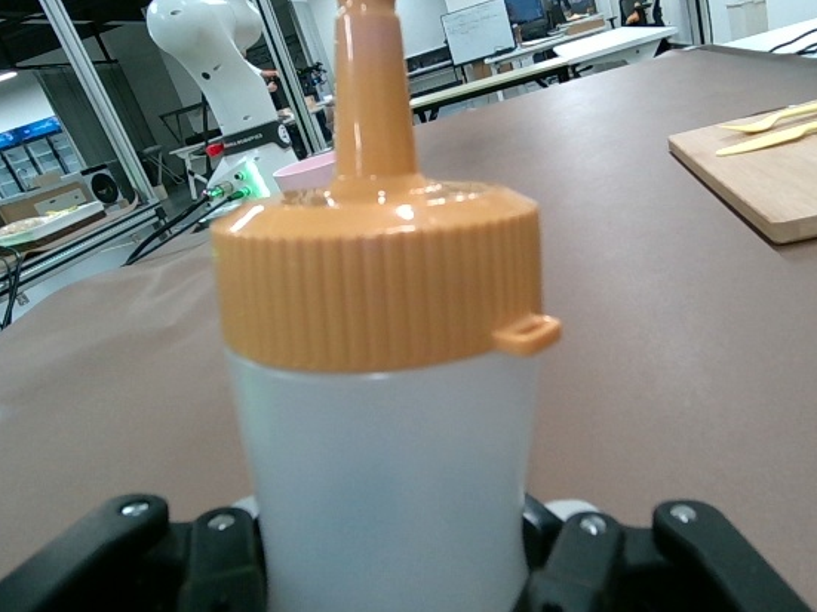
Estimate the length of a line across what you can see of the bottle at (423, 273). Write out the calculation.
Actual span ≈ 5.1 cm
Opposite edges: (219, 307), (540, 254)
Span in pixels = √((540 − 219)² + (307 − 254)²) = 325 px
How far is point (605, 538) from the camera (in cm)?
10.6
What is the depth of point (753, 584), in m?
0.086
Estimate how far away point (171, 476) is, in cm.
32.8
